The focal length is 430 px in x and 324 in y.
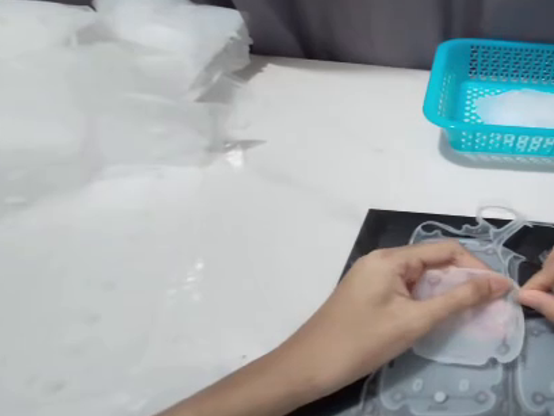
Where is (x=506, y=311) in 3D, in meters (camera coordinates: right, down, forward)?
(0.128, 0.088, 0.249)

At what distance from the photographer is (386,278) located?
25.2cm

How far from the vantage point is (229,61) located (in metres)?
0.525

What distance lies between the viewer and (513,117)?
39.8 cm

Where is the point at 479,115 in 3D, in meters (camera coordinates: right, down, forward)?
(0.191, -0.126, 0.420)

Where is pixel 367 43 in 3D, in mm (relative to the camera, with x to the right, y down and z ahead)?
(89, -256, 511)

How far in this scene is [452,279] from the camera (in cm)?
26.2

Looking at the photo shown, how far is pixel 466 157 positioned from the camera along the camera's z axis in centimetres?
38.6

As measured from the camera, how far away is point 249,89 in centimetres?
51.8

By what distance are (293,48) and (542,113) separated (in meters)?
0.321

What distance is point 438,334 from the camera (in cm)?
26.3

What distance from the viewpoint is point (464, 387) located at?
25.0 cm

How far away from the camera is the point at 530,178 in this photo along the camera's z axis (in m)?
0.346
